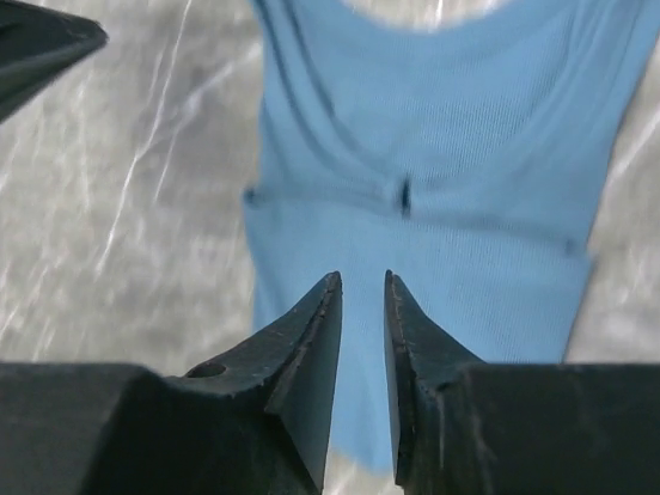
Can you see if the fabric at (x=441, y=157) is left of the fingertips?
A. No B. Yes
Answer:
A.
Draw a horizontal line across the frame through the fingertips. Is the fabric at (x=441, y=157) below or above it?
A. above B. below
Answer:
A.
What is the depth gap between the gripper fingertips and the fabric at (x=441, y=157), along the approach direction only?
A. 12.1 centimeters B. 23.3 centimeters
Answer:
A.
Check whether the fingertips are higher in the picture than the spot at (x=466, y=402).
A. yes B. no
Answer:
A.
